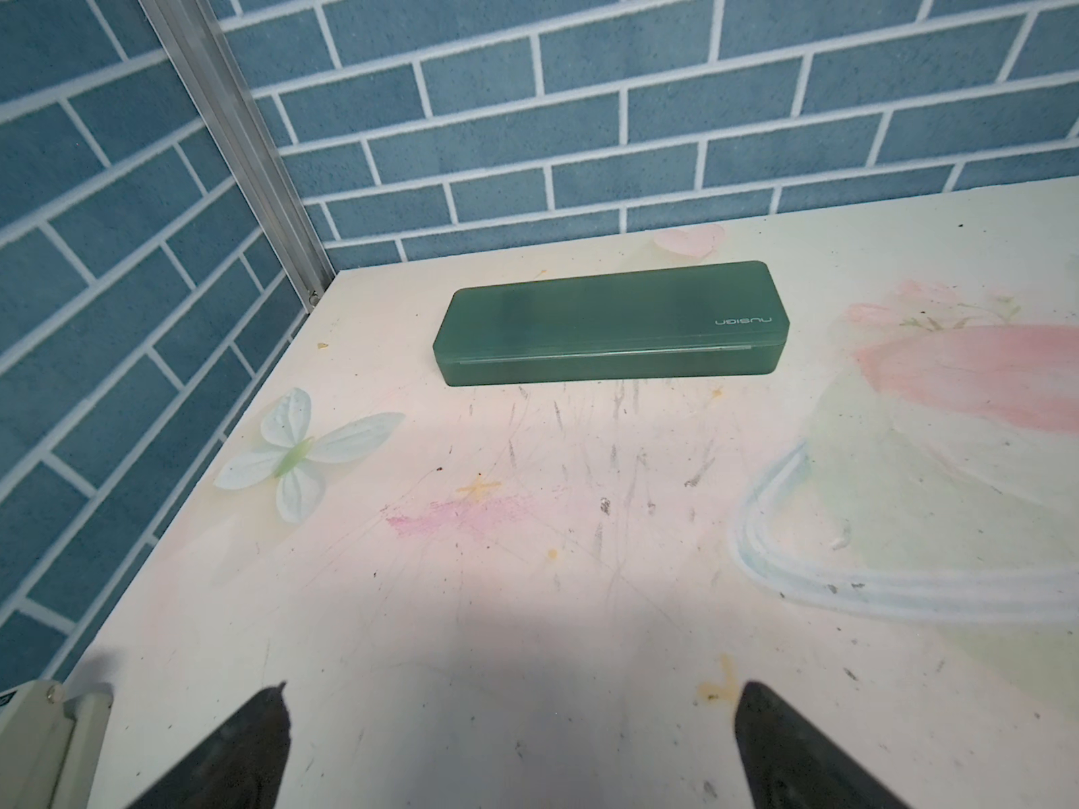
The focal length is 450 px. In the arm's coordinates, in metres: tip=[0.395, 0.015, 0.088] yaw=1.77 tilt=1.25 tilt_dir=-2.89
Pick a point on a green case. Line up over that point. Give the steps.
Green case: pixel (609, 322)
Where the gripper would land: (546, 776)
Offset right in the image ≈ 0.054 m
Offset up in the image ≈ 0.199 m
Image right, in the arm's axes = (cos(yaw), sin(yaw)) = (cos(1.77), sin(1.77)) = (-0.198, 0.980)
Image up, in the arm's axes = (-sin(yaw), cos(yaw)) = (-0.980, -0.198)
Move = offset right × image right + offset up × image up = 0.054 × (-0.198, 0.980) + 0.199 × (-0.980, -0.198) = (-0.206, 0.014) m
Goal = tip + move = (0.395, 0.015) + (-0.206, 0.014) = (0.189, 0.029) m
Distance to move = √((-0.206)² + 0.014²) = 0.206 m
Lined up before moving (within 0.02 m)? 0.206 ≥ 0.02, so no
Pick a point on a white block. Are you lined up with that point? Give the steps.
White block: pixel (4, 749)
Where the gripper would land: (546, 776)
Offset right in the image ≈ -0.191 m
Offset up in the image ≈ 0.011 m
Image right, in the arm's axes = (cos(yaw), sin(yaw)) = (cos(1.77), sin(1.77)) = (-0.198, 0.980)
Image up, in the arm's axes = (-sin(yaw), cos(yaw)) = (-0.980, -0.198)
Move = offset right × image right + offset up × image up = -0.191 × (-0.198, 0.980) + 0.011 × (-0.980, -0.198) = (0.027, -0.189) m
Goal = tip + move = (0.395, 0.015) + (0.027, -0.189) = (0.422, -0.174) m
Distance to move = √(0.027² + (-0.189)²) = 0.191 m
Lined up (within 0.02 m)? 0.191 ≥ 0.02, so no
